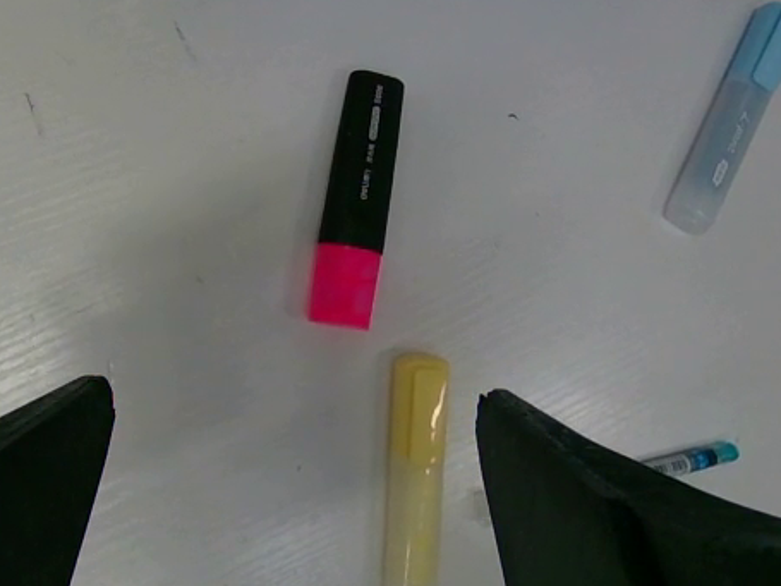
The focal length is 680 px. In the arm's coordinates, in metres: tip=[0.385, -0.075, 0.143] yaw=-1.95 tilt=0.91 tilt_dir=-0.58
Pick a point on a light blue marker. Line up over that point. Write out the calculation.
Light blue marker: pixel (766, 50)
Going straight down, the gripper lands at: (227, 364)
Offset right in the picture: about 0.250 m
Offset up in the picture: about 0.147 m
Picture right, in the arm's axes = (cos(yaw), sin(yaw)) = (cos(-1.95), sin(-1.95)) = (-0.370, -0.929)
Picture up, in the arm's axes = (-sin(yaw), cos(yaw)) = (0.929, -0.370)
Move = offset right * picture right + offset up * picture up = 0.250 * (-0.370, -0.929) + 0.147 * (0.929, -0.370) = (0.044, -0.287) m
Target = tip + move = (0.385, -0.075) + (0.044, -0.287) = (0.429, -0.362) m
Length of the move = sqrt(0.044^2 + (-0.287)^2) = 0.290 m
Lined up before moving (within 0.02 m)? 0.290 >= 0.02, so no
